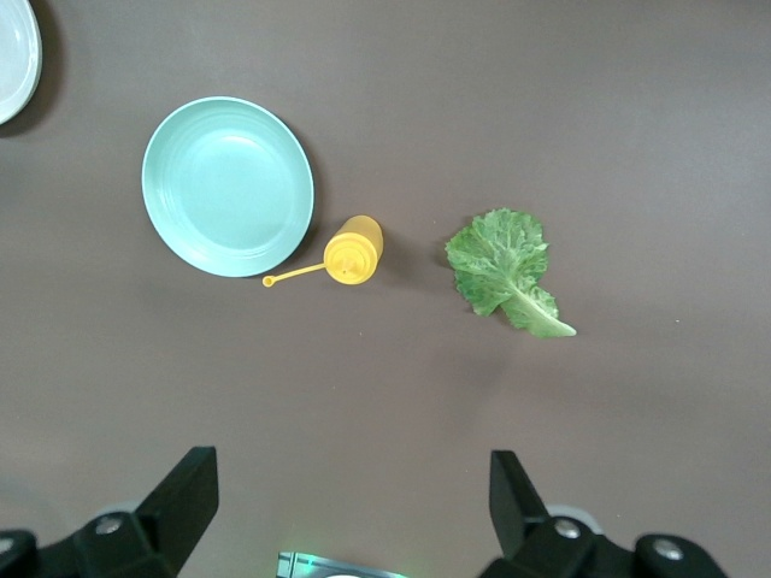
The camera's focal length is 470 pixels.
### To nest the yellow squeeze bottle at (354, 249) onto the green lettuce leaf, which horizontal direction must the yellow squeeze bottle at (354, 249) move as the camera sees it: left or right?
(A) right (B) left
(A)

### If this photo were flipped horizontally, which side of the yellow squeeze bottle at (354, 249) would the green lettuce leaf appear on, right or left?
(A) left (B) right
(A)

